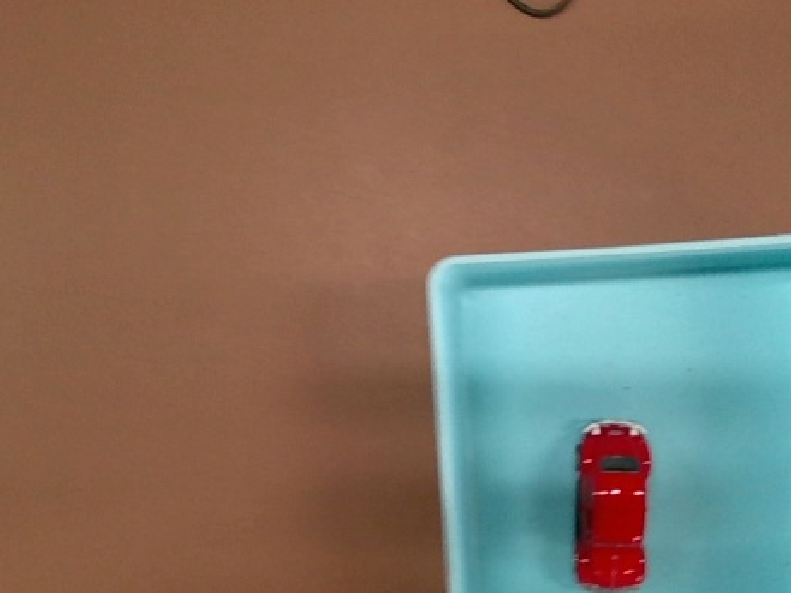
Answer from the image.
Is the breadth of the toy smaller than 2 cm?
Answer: Nope.
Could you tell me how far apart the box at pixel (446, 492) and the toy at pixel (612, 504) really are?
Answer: Around 11.6 cm.
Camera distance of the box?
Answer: Around 35.0 cm.
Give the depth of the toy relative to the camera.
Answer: Around 40.3 cm.
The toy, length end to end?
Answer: Around 10.7 cm.
